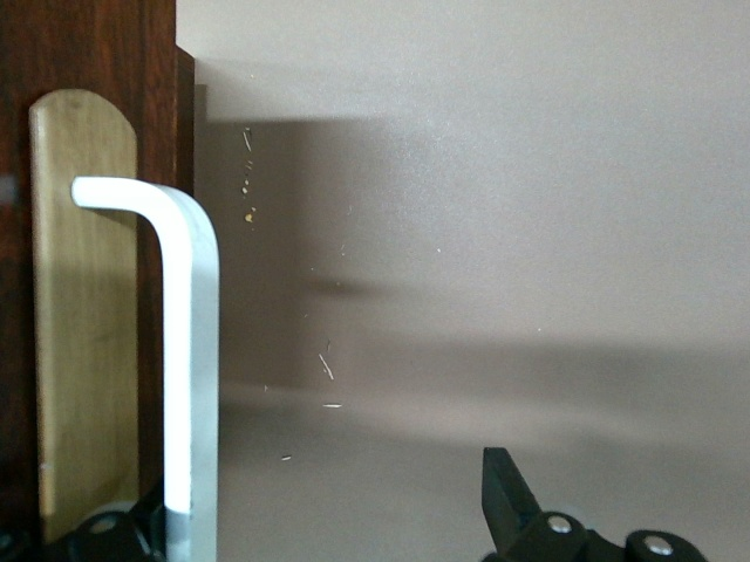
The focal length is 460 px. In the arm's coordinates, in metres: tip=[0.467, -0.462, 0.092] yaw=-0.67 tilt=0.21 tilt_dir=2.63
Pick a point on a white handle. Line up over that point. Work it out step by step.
White handle: pixel (181, 223)
Going straight down, the gripper lands at: (398, 369)
Gap right in the image ≈ -0.023 m
Gap up in the image ≈ 0.084 m
Image right, in the arm's axes = (cos(yaw), sin(yaw)) = (cos(-0.67), sin(-0.67)) = (0.784, -0.621)
Image up, in the arm's axes = (-sin(yaw), cos(yaw)) = (0.621, 0.784)
Move = gap right · image right + gap up · image up = -0.023 · (0.784, -0.621) + 0.084 · (0.621, 0.784) = (0.034, 0.080) m
New position = tip + move = (0.467, -0.462) + (0.034, 0.080) = (0.501, -0.382) m
Distance to move = √(0.034² + 0.080²) = 0.087 m
Already lined up (within 0.02 m)? 0.087 ≥ 0.02, so no
